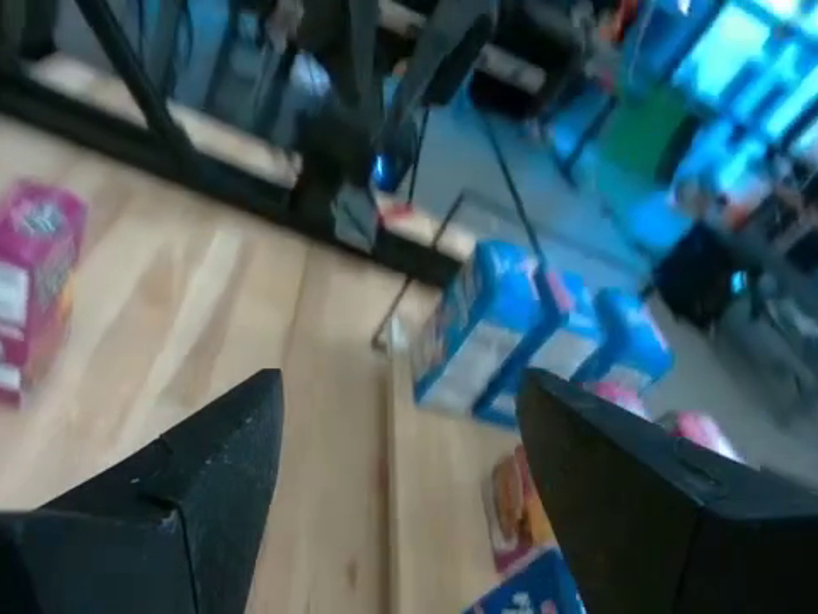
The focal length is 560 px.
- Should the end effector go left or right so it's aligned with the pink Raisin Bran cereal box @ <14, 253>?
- Hmm, left.
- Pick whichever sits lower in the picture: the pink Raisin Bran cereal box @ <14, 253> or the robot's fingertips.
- The robot's fingertips are lower in the picture.
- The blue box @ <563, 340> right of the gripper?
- yep
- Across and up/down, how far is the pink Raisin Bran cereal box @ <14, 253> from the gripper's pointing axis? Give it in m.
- Move the gripper 0.189 m to the left and 0.020 m down.
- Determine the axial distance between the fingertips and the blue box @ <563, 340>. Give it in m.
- That'd be 0.271 m.
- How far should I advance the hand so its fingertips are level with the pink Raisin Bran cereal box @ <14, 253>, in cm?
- Still 17.7 cm.
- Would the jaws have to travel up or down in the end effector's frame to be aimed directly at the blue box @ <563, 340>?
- For pointing at the blue box @ <563, 340>, the required vertical shift in the tool frame is down.
